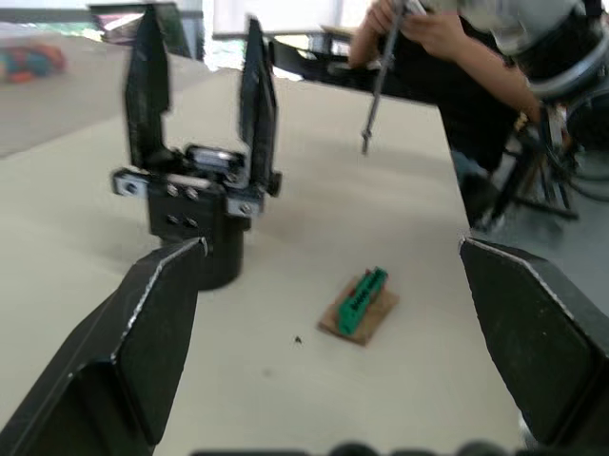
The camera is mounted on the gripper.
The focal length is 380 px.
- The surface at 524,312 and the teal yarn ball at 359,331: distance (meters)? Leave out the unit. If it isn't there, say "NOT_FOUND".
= NOT_FOUND
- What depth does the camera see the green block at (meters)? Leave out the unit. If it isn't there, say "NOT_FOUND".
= 0.213
